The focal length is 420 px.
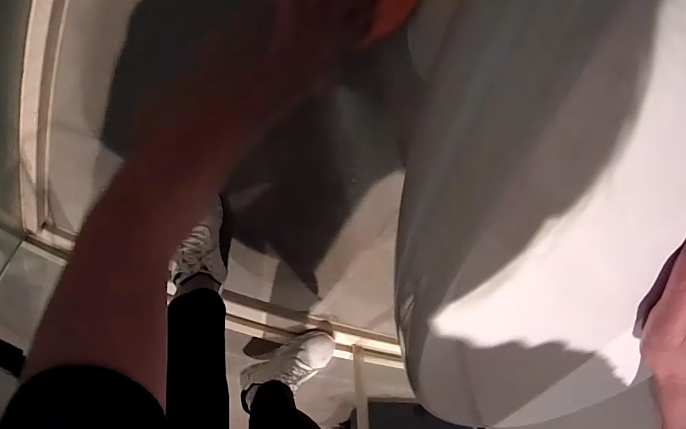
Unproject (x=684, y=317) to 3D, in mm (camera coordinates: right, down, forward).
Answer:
(189, 62, 173)

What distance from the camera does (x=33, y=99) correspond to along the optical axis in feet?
1.609

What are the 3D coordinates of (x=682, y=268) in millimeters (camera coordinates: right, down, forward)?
(180, 33, 169)

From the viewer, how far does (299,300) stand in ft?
2.791

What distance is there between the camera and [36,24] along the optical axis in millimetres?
418

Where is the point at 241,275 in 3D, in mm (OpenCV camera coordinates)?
(-188, 114, 762)

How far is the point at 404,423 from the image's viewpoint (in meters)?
1.093

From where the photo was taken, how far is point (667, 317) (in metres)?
0.181

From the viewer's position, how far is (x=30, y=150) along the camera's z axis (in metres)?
0.545

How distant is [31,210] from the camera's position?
634 millimetres

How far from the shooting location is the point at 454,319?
192mm

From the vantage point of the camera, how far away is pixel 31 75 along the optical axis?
1.528ft
